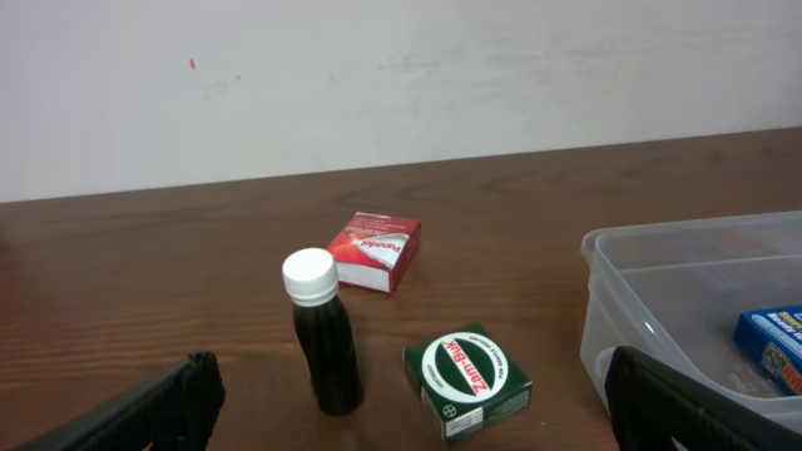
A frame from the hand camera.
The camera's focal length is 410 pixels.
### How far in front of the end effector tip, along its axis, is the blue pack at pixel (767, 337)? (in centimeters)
13.2 centimeters

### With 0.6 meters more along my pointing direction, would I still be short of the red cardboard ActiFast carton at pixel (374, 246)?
No

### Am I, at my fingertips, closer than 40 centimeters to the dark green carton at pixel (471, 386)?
Yes

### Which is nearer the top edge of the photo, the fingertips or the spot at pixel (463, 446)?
The fingertips

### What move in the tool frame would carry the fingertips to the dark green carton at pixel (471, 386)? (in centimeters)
4.2 centimeters to the right, 12.7 centimeters down, 11.1 centimeters forward

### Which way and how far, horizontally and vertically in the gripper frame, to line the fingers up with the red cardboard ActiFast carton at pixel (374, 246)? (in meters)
0.028 meters to the left, 0.109 meters down

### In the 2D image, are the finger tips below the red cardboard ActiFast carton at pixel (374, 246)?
Yes

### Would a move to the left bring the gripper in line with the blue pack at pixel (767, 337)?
No

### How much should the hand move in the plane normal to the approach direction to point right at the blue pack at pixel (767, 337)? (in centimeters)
23.5 centimeters to the right, 10.7 centimeters down

